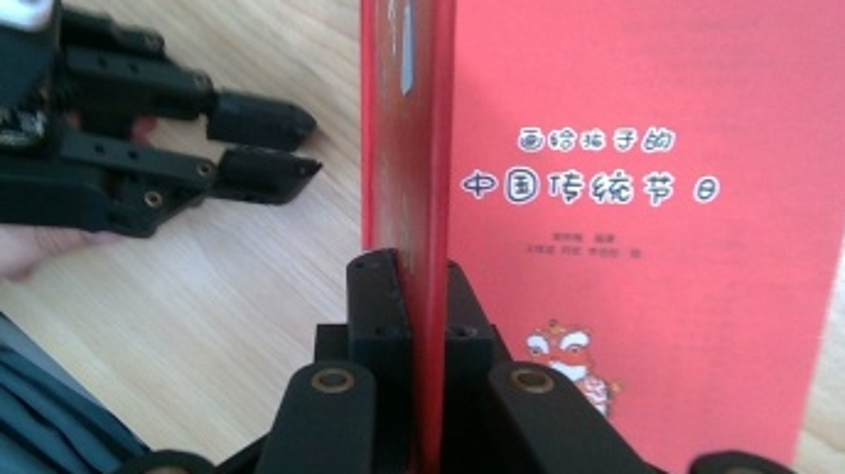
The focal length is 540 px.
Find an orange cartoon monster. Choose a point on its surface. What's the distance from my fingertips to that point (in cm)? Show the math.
Where the fingertips would meet: at (397, 293), depth ≈ 11.2 cm
Orange cartoon monster: at (561, 342), depth ≈ 23.0 cm
Ahead = object depth - fingertip depth = 23.0 - 11.2 = 11.8 cm
Right of the fingertips ≈ 8.0 cm
Down from the fingertips ≈ 2.8 cm
Distance = √(ahead² + right² + down²) = √(11.8² + 8.0² + 2.8²) = 14.5 cm
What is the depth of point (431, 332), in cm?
6.8
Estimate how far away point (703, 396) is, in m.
0.222
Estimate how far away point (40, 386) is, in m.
0.338
